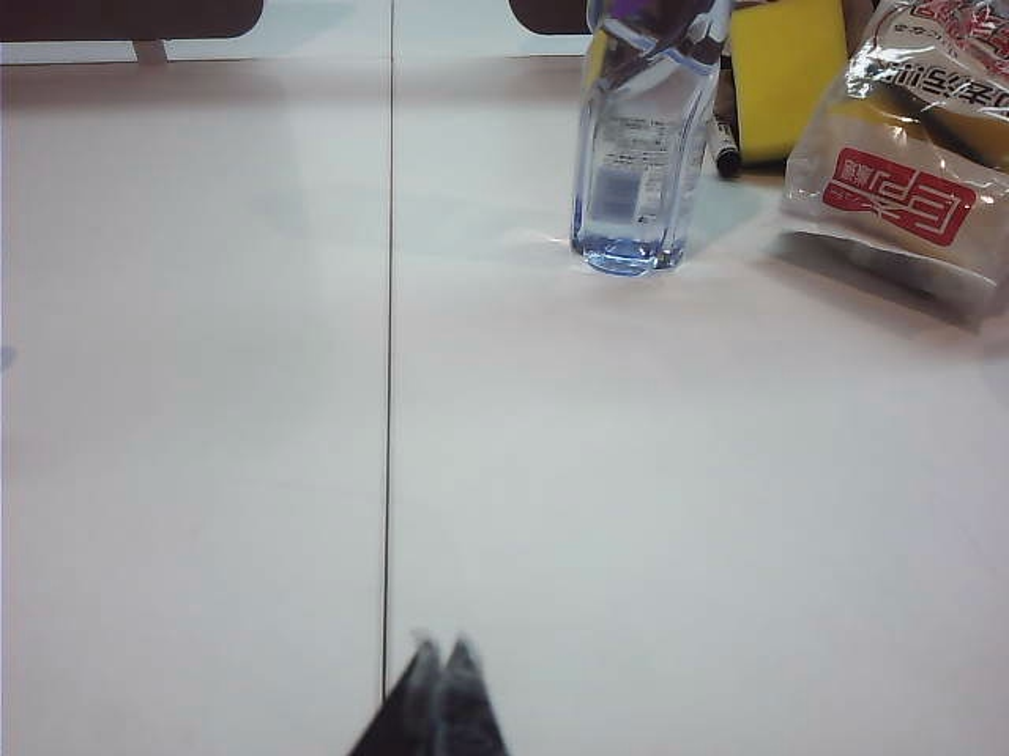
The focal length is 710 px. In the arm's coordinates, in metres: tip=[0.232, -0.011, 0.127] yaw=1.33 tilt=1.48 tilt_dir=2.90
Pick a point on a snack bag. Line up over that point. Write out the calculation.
Snack bag: pixel (915, 142)
Spot straight below the gripper: below the picture
Gap right in the picture ≈ 0.181 m
Gap up in the picture ≈ 0.267 m
Picture right, in the arm's axes = (cos(yaw), sin(yaw)) = (cos(1.33), sin(1.33)) = (0.238, 0.971)
Picture up, in the arm's axes = (-sin(yaw), cos(yaw)) = (-0.971, 0.238)
Move = gap right · picture right + gap up · picture up = 0.181 · (0.238, 0.971) + 0.267 · (-0.971, 0.238) = (-0.216, 0.239) m
Goal = tip + move = (0.232, -0.011) + (-0.216, 0.239) = (0.016, 0.228) m
Length of the move = √((-0.216)² + 0.239²) = 0.322 m
Lined up before moving (within 0.02 m)? 0.322 ≥ 0.02, so no
